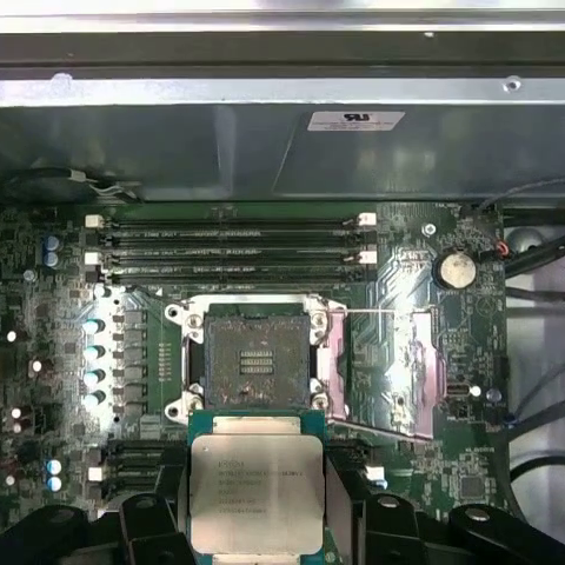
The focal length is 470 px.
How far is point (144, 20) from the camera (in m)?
0.122
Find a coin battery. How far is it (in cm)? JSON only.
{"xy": [456, 270], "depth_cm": 26.1}
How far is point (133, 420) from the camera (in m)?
0.264
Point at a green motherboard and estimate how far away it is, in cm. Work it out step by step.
Pixel: (42, 341)
Opposite edges: (14, 361), (505, 358)
Span in the image = √((505 - 14)² + (361 - 358)²) = 491 px
Real span ≈ 27.9 cm
Distance from the camera = focal length · real span / span in the image = 470 · 27.9 / 491 = 26.7 cm
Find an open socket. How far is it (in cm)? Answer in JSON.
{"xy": [254, 359], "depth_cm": 26.2}
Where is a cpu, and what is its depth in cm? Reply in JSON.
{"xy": [257, 477], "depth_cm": 15.2}
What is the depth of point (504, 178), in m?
0.223
